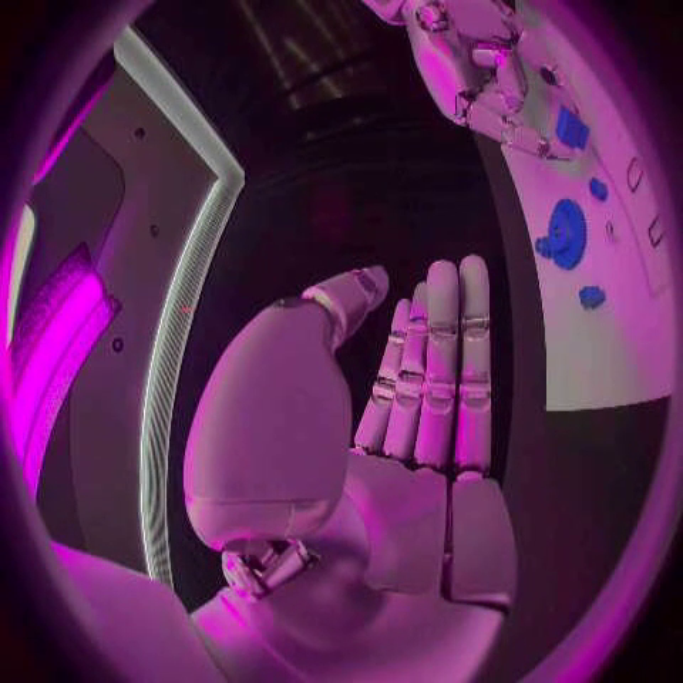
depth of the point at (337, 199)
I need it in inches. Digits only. 33.0
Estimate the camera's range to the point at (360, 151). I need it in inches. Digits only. 35.7
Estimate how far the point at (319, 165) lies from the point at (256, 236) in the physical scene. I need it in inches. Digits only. 20.4
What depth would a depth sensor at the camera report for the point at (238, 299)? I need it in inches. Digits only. 34.8
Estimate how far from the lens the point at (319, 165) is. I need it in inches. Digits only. 38.9
